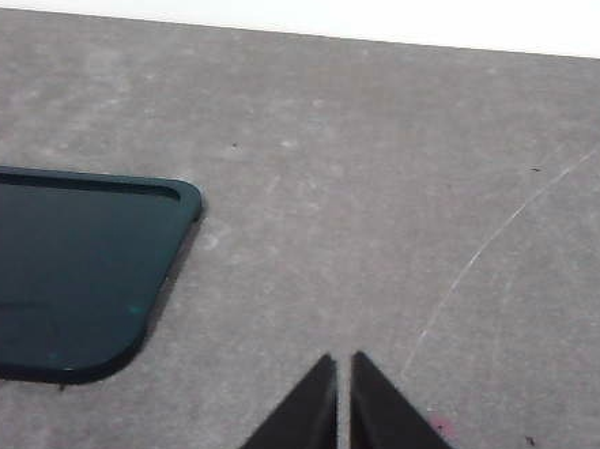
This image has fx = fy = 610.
Which of the dark tray at column 22, row 276 and the spot at pixel column 12, row 150 is at the greater distance from the camera? Use a full sentence. -> Of the pair the dark tray at column 22, row 276 and the spot at pixel column 12, row 150, the one farther out is the spot at pixel column 12, row 150.
Which of the spot at pixel column 566, row 241 and the spot at pixel column 589, row 147 is at the greater distance from the camera? Use a full sentence. -> Of the pair the spot at pixel column 566, row 241 and the spot at pixel column 589, row 147, the one farther out is the spot at pixel column 589, row 147.
Which of the spot at pixel column 407, row 64 and the spot at pixel column 91, row 85 is at the greater distance from the camera? Use a full sentence. -> Of the pair the spot at pixel column 407, row 64 and the spot at pixel column 91, row 85, the one farther out is the spot at pixel column 407, row 64.
